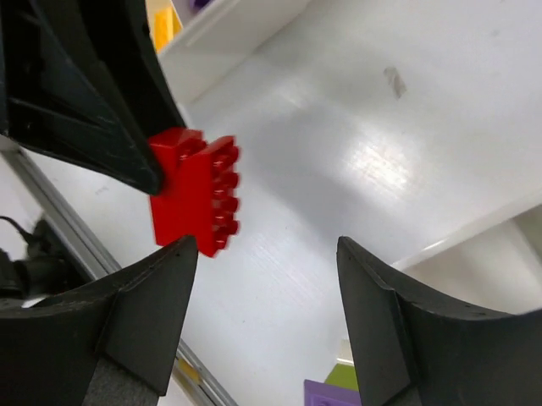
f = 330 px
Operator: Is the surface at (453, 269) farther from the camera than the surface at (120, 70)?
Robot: Yes
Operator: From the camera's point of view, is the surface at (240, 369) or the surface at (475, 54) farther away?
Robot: The surface at (240, 369) is further.
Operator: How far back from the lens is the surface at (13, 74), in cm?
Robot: That's 15.0 centimetres.
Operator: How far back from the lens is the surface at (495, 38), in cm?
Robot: Its depth is about 26.9 centimetres.
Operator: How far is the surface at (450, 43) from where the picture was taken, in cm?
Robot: I'd say 28.4 centimetres.
